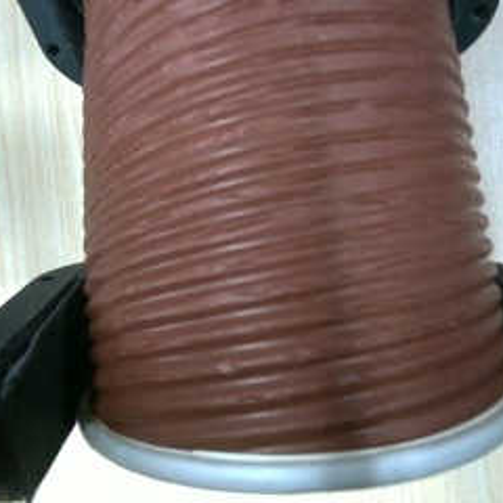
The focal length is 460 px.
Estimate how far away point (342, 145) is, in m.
0.062
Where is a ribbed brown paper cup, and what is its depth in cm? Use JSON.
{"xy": [294, 242], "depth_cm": 6.1}
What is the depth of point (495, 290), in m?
0.075
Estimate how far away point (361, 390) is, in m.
0.060
